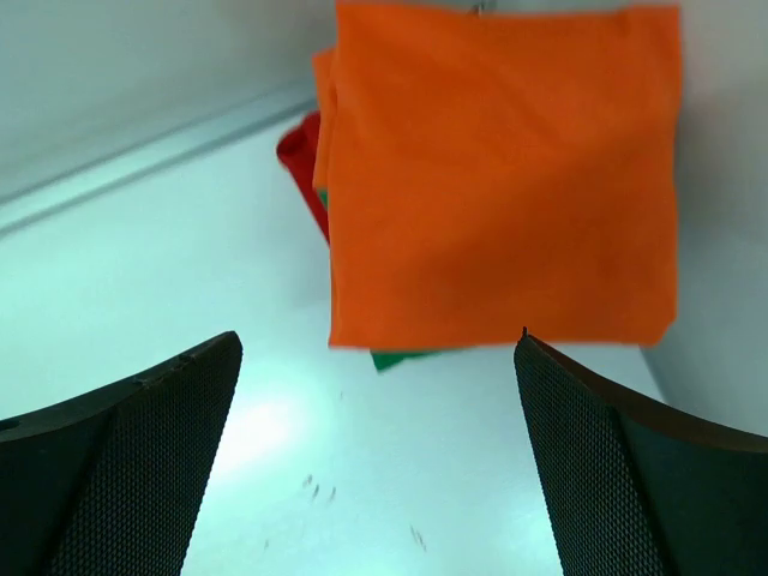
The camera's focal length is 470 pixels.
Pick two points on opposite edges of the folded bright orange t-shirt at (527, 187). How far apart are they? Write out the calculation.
Physical size ≈ 26.8 cm
Endpoints: (297, 184), (674, 189)
Size in the image = √((674 - 297)² + (189 - 184)²) = 377 px
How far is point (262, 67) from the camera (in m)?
0.394
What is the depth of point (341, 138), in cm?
28.0
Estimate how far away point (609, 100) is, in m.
0.270
